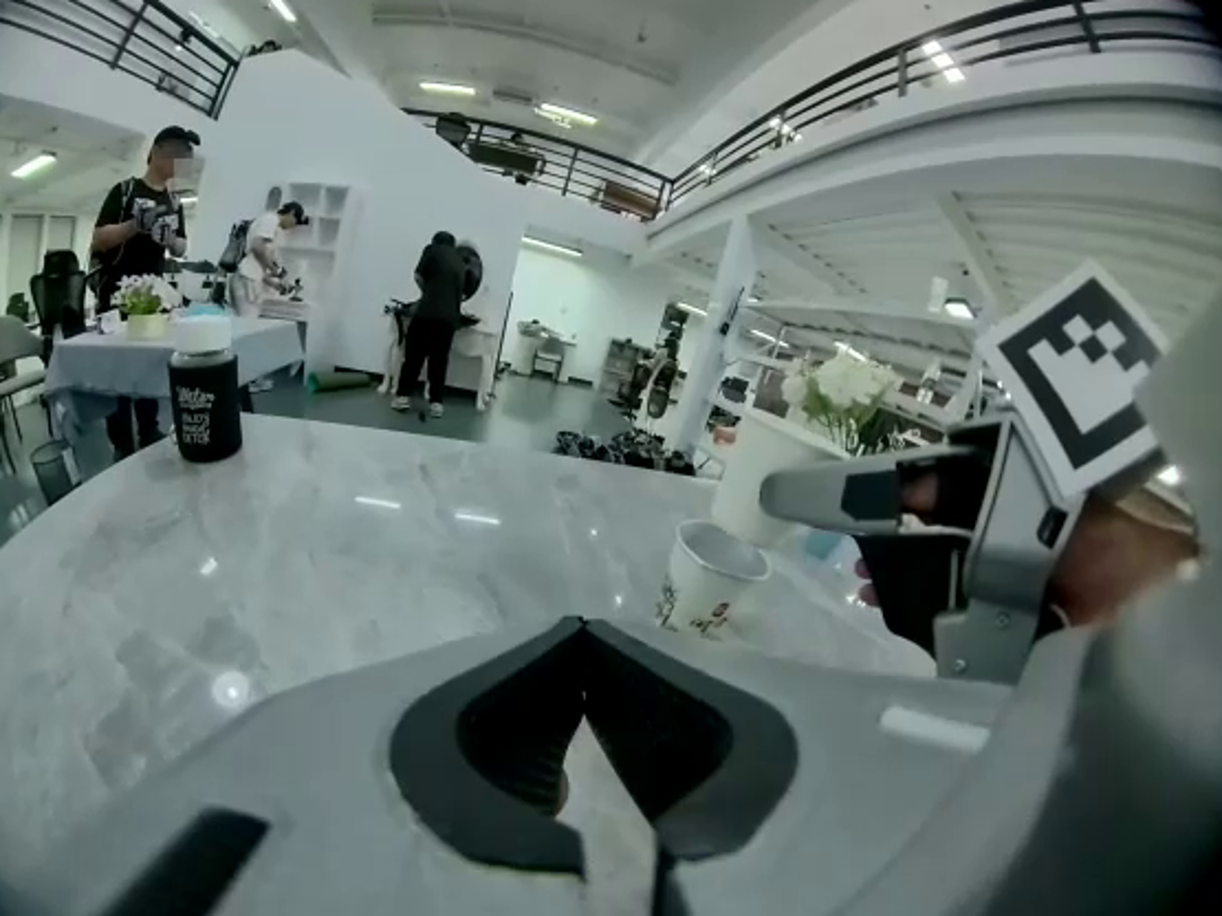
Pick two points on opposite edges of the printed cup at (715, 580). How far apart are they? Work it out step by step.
Physical size ≈ 6.1 cm
Opposite edges: (668, 569), (752, 590)
Size in the image = sqrt((752 - 668)^2 + (590 - 569)^2) = 87 px
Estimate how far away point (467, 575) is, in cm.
25.9
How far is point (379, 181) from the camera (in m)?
2.327
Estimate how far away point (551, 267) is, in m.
4.794
